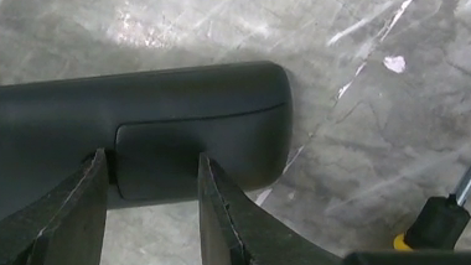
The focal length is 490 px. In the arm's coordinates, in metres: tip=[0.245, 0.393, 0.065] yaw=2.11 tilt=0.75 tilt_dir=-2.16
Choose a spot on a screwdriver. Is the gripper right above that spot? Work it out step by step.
Screwdriver: at (441, 221)
Where the gripper would land: (153, 166)
Offset right in the picture ≈ 0.085 m
Offset up in the picture ≈ -0.019 m
Picture right, in the arm's axes = (cos(yaw), sin(yaw)) = (cos(2.11), sin(2.11)) = (-0.513, 0.858)
Picture up, in the arm's axes = (-sin(yaw), cos(yaw)) = (-0.858, -0.513)
Move = offset right × picture right + offset up × picture up = 0.085 × (-0.513, 0.858) + (-0.019) × (-0.858, -0.513) = (-0.027, 0.083) m
New position = tip + move = (0.245, 0.393) + (-0.027, 0.083) = (0.218, 0.476) m
Length of the move = √((-0.027)² + 0.083²) = 0.087 m
Lined up (within 0.02 m)? 0.087 ≥ 0.02, so no
